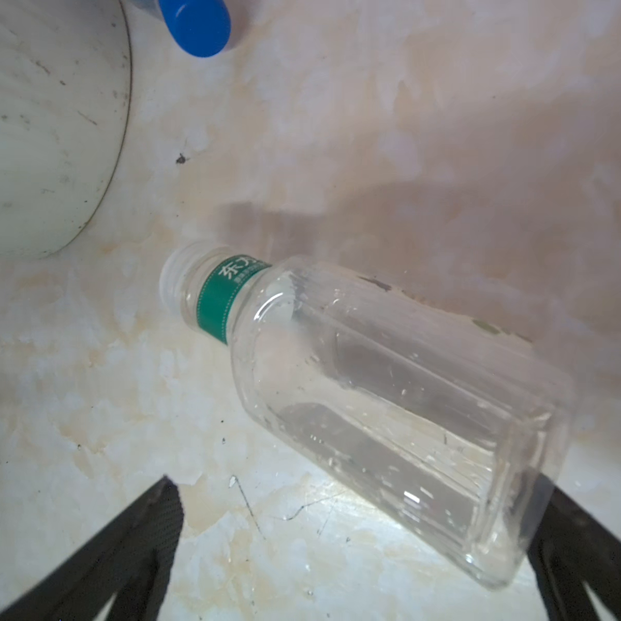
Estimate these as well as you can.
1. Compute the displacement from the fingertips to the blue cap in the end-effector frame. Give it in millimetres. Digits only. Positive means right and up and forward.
[-69, 123, 145]
